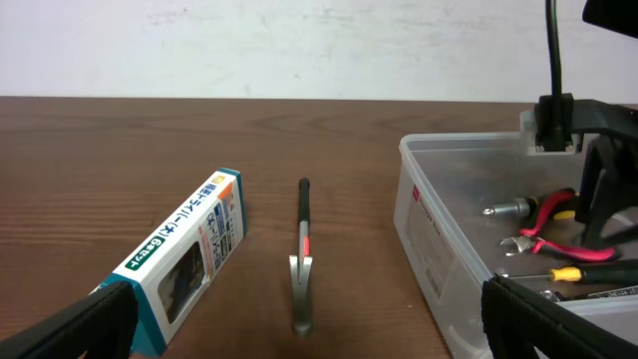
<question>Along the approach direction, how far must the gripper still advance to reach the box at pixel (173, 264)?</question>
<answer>3.9 in.</answer>
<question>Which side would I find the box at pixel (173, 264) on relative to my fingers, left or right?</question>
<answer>Left.</answer>
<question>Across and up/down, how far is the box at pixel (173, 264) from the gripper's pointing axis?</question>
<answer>3.9 in to the left, then 3.0 in down.</answer>
